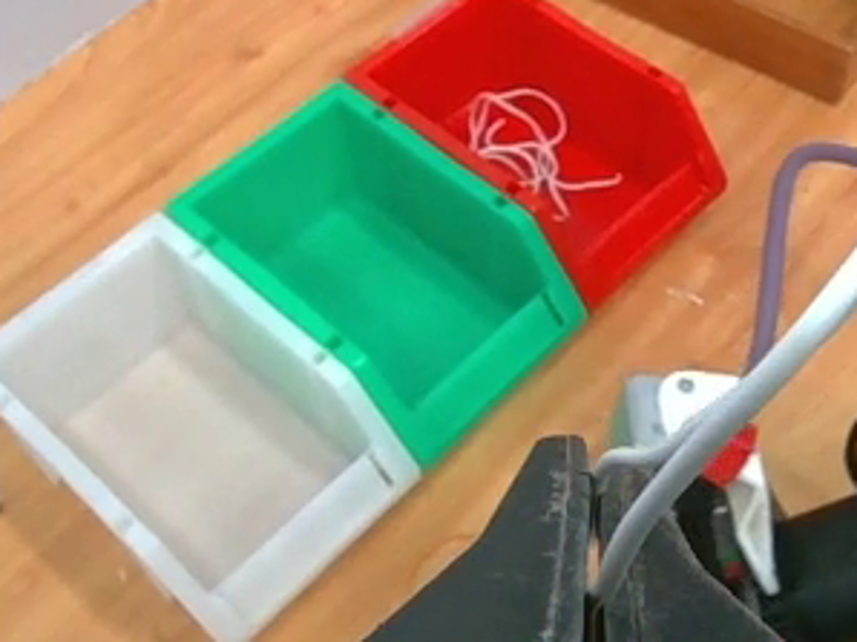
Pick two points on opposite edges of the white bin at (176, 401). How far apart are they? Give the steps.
Real span ≈ 18.5 cm
Edges: (63, 282), (332, 558)
Apparent span = √((332 - 63)² + (558 - 282)²) = 385 px
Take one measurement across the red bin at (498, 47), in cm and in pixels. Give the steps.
Real span ≈ 18.6 cm
Edges: (437, 9), (674, 231)
Apparent span = √((674 - 437)² + (231 - 9)²) = 325 px
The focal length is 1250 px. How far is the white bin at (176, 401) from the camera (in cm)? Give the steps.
Depth = focal length × real span / apparent span = 1250 × 18.5 / 385 = 60.1 cm
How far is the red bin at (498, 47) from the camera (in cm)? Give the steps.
Depth = focal length × real span / apparent span = 1250 × 18.6 / 325 = 71.5 cm
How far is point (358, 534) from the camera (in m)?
0.580
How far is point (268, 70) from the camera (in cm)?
77.6
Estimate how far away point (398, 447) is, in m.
0.587
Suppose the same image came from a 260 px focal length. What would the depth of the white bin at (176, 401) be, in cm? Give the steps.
Depth = focal length × real span / apparent span = 260 × 18.5 / 385 = 12.5 cm
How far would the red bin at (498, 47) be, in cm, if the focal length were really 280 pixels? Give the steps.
Depth = focal length × real span / apparent span = 280 × 18.6 / 325 = 16.0 cm
